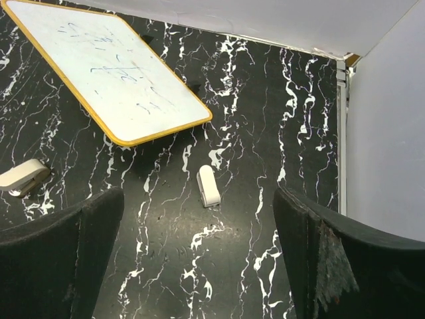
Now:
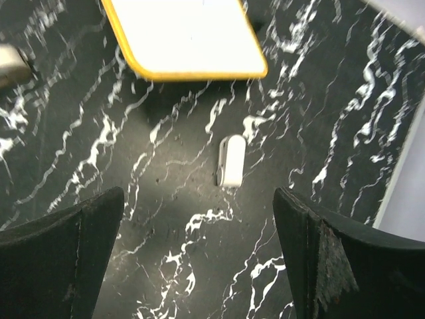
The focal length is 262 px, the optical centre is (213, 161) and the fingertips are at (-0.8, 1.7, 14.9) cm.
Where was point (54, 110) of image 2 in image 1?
[71, 192]
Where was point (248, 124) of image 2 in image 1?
[213, 156]
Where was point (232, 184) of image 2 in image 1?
[214, 202]
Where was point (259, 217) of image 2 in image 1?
[245, 221]
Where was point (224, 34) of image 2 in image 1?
[172, 103]
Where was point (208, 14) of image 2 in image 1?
[158, 94]
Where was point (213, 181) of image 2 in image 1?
[200, 205]
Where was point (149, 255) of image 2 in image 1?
[169, 277]
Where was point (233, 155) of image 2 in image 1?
[206, 180]
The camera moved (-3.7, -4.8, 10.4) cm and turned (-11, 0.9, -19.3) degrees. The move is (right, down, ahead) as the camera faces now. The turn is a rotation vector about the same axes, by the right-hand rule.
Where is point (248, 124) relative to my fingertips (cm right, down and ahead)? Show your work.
Same point in image 1: (213, 156)
Lens distortion: small
With the camera's turn undone = (213, 156) rotated by (11, -0.9, 19.3) degrees = (219, 105)
Parallax in x = 219 - 248 = -29 px
Pixels from centre = 219 - 213 = 6 px
Depth = (focal length × move right - pixels from centre × move ahead) / parallax = (262 × (-3.7) - 6 × 10.4) / (-29) = (-969.4 - 62.4) / (-29) = -1031.8 / (-29) = 35.6 cm
Right of the camera = (x - centre x) × depth / focal length = (248 - 213) × 35.6 / 262 = 4.8 cm
Down from the camera = (y - centre y) × depth / focal length = (124 - 161) × 35.6 / 262 = -5.0 cm
From the fingertips = (right, down, depth) - fingertips = (4.8, -5.0, 35.6) - (-0.8, 1.7, 14.9) = (5.6, -6.7, 20.7) cm
Between the fingers? no
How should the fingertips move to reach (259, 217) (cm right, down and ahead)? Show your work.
Same point in image 1: (245, 221)
Lens distortion: small
With the camera's turn undone = (245, 221) rotated by (11, -0.9, 19.3) degrees = (227, 177)
Parallax in y = 177 - 217 = -40 px
Pixels from centre = 177 - 161 = 16 px
Depth = (focal length × move down - pixels from centre × move ahead) / parallax = (262 × (-4.8) - 16 × 10.4) / (-40) = (-1257.6 - 166.4) / (-40) = -1424 / (-40) = 35.6 cm
Right of the camera = (x - centre x) × depth / focal length = (259 - 213) × 35.6 / 262 = 6.3 cm
Down from the camera = (y - centre y) × depth / focal length = (217 - 161) × 35.6 / 262 = 7.6 cm
From the fingertips = (right, down, depth) - fingertips = (6.3, 7.6, 35.6) - (-0.8, 1.7, 14.9) = (7.1, 5.9, 20.7) cm
Between the fingers? no
